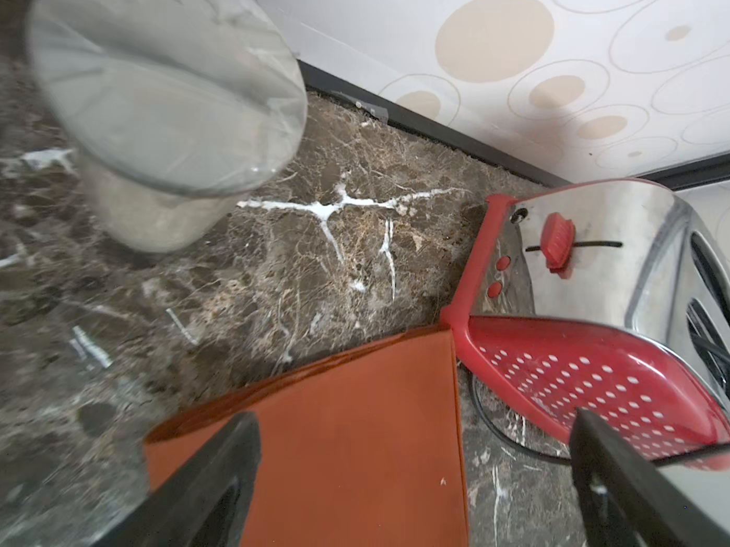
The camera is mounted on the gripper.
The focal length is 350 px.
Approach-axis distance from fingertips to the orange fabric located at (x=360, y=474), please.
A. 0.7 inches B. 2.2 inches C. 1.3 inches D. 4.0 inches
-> D
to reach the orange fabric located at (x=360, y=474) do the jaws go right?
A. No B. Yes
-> A
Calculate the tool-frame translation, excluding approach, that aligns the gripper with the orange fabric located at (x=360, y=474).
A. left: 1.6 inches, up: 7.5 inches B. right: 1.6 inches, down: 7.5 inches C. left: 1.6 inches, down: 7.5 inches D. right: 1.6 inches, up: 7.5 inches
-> C
